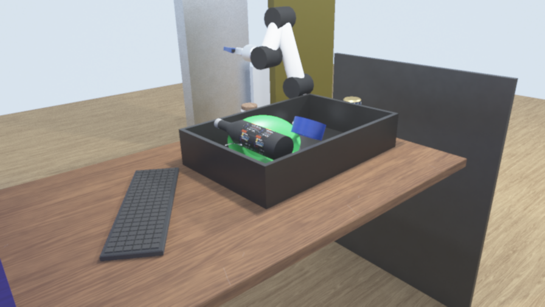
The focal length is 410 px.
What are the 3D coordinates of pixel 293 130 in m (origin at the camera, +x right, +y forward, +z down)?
(0.062, 1.225, -0.070)

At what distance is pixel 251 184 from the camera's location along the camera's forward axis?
1.067 m

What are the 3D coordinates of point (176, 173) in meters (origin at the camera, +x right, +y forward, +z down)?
(-0.284, 1.225, 0.060)

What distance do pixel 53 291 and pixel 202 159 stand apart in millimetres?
540

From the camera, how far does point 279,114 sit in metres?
1.545

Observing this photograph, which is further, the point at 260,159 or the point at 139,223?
the point at 260,159

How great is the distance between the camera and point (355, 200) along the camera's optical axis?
1.083 metres

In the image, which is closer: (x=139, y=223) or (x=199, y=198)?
(x=139, y=223)

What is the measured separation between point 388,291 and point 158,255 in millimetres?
1373

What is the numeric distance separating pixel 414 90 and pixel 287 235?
100.7cm

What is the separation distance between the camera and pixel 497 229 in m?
2.373

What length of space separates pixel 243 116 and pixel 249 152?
8.68 inches

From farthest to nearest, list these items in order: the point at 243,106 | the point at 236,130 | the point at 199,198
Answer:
the point at 243,106, the point at 236,130, the point at 199,198

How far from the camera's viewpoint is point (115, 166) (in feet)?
4.328

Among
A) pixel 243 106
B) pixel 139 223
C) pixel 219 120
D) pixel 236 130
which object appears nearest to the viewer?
pixel 139 223

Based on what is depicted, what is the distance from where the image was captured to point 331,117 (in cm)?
158.4

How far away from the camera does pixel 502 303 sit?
183.2cm

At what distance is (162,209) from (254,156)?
1.085 ft

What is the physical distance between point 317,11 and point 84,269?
2268 millimetres

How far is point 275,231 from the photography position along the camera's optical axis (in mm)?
956

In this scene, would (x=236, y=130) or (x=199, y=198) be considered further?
(x=236, y=130)

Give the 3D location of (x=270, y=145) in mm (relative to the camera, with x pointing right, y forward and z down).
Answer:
(-4, 1099, -20)

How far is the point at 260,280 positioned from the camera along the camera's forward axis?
831 mm
